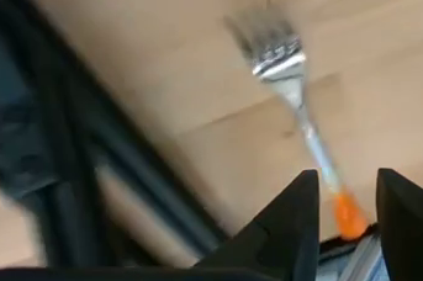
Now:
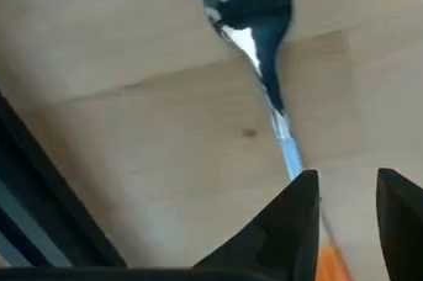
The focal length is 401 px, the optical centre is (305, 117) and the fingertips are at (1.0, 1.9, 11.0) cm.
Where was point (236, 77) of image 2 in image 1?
[276, 107]
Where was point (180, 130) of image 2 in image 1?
[245, 139]
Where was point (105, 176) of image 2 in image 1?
[204, 172]
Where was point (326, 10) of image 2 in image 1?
[324, 65]
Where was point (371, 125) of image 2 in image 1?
[362, 119]
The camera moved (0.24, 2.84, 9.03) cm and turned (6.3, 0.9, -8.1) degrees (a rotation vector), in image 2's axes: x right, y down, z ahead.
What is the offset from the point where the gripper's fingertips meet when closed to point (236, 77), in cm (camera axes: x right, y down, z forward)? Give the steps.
Same point in image 1: (276, 107)
Lens distortion: small
Without the rotation = (276, 107) rotated by (-6.3, -0.9, 8.1) degrees = (268, 147)
Parallax in y = 147 - 77 = 70 px
Pixels from centre = 147 - 117 = 30 px
Depth = (focal length * move down - pixels from centre * move ahead) / parallax = (401 * 2.84 - 30 * 9.03) / 70 = (1138.84 - 270.9) / 70 = 867.94 / 70 = 12.4 cm
Right of the camera = (x - centre x) * depth / focal length = (236 - 305) * 12.4 / 401 = -2.1 cm
Down from the camera = (y - centre y) * depth / focal length = (77 - 117) * 12.4 / 401 = -1.2 cm
Offset = (right, down, depth) - fingertips = (-2.1, -1.2, 12.4) - (1.0, 1.9, 11.0) = (-3.1, -3.1, 1.4) cm
Between the fingers? no
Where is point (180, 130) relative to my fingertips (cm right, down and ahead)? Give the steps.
Same point in image 1: (245, 139)
Lens distortion: small
Without the rotation = (245, 139) rotated by (-6.3, -0.9, 8.1) degrees = (232, 174)
Parallax in x = 232 - 180 = 52 px
Pixels from centre = 232 - 305 = -73 px
Depth = (focal length * move right - pixels from centre * move ahead) / parallax = (401 * 0.24 - (-73) * 9.03) / 52 = (96.24 - (-659.19)) / 52 = 755.43 / 52 = 14.5 cm
Right of the camera = (x - centre x) * depth / focal length = (180 - 305) * 14.5 / 401 = -4.5 cm
Down from the camera = (y - centre y) * depth / focal length = (130 - 117) * 14.5 / 401 = 0.5 cm
Offset = (right, down, depth) - fingertips = (-4.5, 0.5, 14.5) - (1.0, 1.9, 11.0) = (-5.5, -1.4, 3.5) cm
Between the fingers? no
